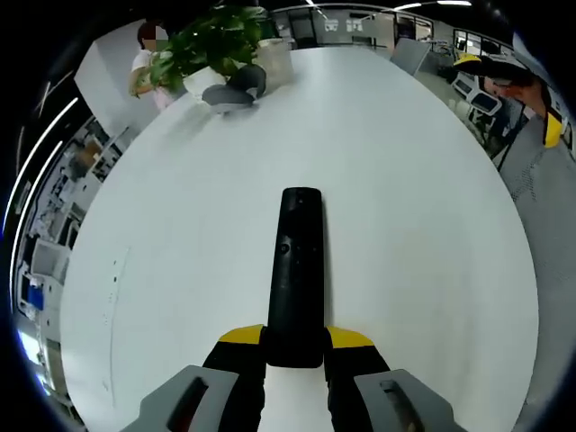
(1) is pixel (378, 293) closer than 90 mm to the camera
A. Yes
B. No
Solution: B. No
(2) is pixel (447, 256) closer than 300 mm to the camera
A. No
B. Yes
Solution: B. Yes
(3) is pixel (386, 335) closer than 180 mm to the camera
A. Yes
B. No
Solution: A. Yes
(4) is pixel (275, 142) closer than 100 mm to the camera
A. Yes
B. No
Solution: B. No
